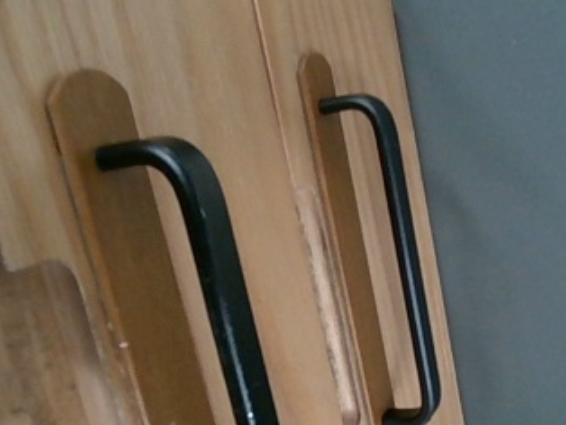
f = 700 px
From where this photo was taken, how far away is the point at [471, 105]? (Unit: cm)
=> 42.6cm
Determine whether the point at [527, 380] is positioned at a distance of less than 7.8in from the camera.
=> Nope
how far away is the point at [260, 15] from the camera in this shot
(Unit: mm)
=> 298mm
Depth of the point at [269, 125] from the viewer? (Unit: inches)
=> 11.6in
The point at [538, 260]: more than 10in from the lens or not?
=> Yep
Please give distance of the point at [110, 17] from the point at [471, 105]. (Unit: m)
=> 0.265m
